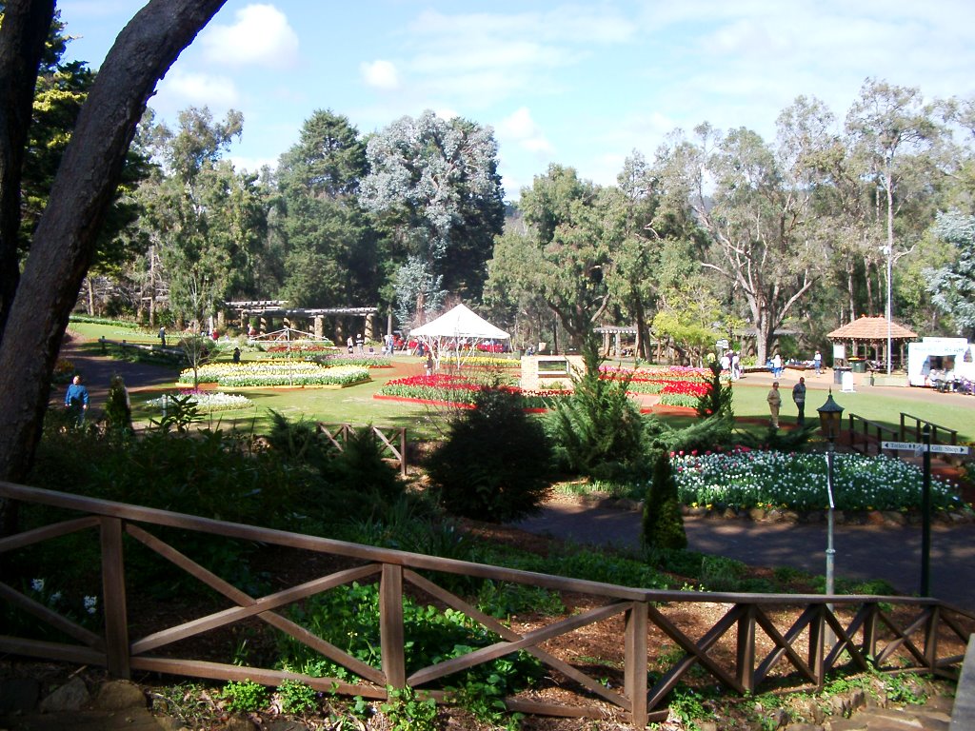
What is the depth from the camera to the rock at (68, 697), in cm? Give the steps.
Edge pixels: (42, 712), (85, 684)
Real span across the view ~ 21.3 cm
Span in the image = sqrt((85 - 42)**2 + (712 - 684)**2) = 51 px
Focal length ~ 890 px
Distance from the camera = focal length * real span / span in the image = 890 * 21.3 / 51 = 371.7 cm
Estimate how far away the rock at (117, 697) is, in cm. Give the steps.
Edge pixels: (93, 703), (146, 699)
Real span across the view ~ 22.3 cm
Span in the image = sqrt((146 - 93)**2 + (703 - 699)**2) = 53 px
Distance from the camera = focal length * real span / span in the image = 890 * 22.3 / 53 = 374.5 cm
